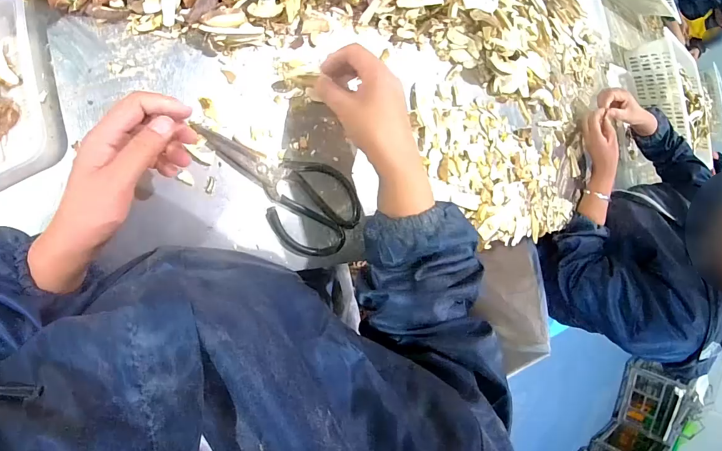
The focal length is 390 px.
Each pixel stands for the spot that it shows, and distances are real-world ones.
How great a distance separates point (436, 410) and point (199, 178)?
0.976 feet

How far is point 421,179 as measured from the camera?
0.355 m

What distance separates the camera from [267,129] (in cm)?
38.7

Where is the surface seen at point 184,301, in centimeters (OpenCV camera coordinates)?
(-9.1, 3.8, 18.1)

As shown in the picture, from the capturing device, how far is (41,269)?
203mm

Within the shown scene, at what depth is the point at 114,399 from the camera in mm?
144

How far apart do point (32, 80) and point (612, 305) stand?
34.20 inches

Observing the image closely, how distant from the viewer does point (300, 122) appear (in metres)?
0.403

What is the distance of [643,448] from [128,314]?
3.895 metres

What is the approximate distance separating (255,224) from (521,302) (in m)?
0.672

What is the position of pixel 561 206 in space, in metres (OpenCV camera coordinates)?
(0.377, -0.047, 0.652)

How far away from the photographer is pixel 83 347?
0.159 meters

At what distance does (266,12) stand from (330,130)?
0.492ft

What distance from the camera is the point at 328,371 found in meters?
0.220

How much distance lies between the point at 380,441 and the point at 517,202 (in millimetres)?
473

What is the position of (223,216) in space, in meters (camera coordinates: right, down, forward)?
(-0.137, -0.011, 0.371)

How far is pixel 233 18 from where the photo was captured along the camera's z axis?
0.327m

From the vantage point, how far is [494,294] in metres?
0.860
